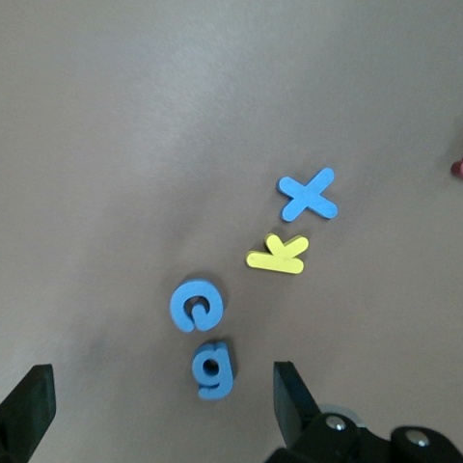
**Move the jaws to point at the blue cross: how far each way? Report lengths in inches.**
right by 3.1 in / up by 2.9 in

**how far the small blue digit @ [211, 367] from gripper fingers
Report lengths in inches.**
3.2 in

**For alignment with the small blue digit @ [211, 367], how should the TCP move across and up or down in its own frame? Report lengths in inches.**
right by 1.0 in / down by 1.3 in

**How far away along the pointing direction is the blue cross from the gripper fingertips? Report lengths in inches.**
2.3 in

